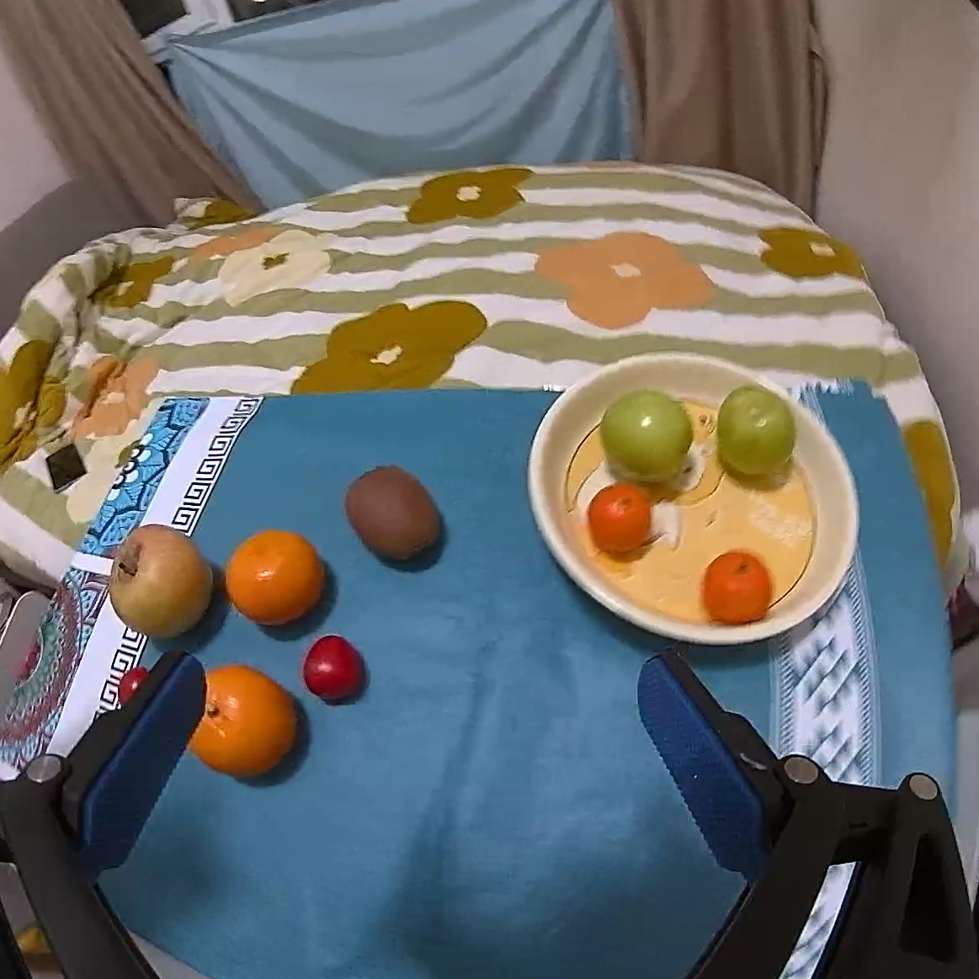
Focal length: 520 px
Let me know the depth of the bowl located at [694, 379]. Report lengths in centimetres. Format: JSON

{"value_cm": 30.8}

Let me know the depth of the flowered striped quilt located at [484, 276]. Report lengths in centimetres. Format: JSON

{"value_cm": 78.3}

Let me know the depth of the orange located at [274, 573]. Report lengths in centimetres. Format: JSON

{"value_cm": 27.8}

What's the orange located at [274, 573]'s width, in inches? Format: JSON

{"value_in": 2.2}

